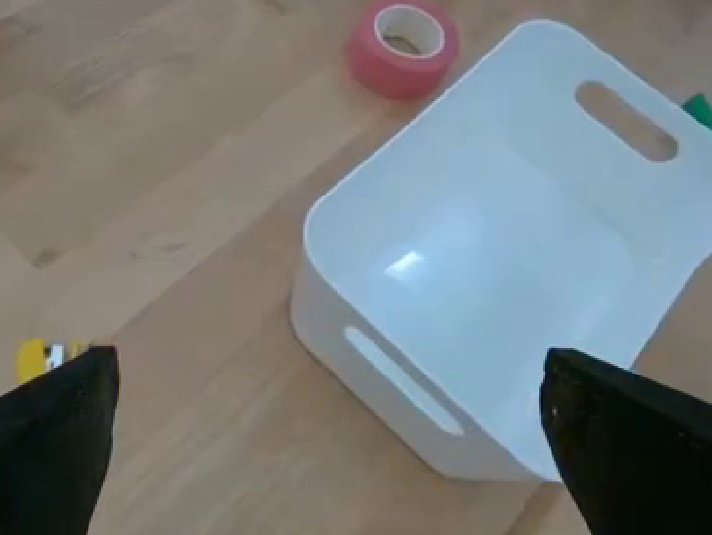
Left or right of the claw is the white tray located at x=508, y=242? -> right
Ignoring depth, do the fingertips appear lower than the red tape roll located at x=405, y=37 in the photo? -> yes
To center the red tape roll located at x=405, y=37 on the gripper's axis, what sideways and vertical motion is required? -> right by 7.4cm, up by 5.1cm
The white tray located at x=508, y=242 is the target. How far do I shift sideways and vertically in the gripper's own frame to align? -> right by 12.2cm, down by 5.4cm
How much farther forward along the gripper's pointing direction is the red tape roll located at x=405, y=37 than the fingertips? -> 30.9cm
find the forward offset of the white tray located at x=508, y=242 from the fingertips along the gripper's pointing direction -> 23.0cm
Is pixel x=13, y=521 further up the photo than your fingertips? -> no
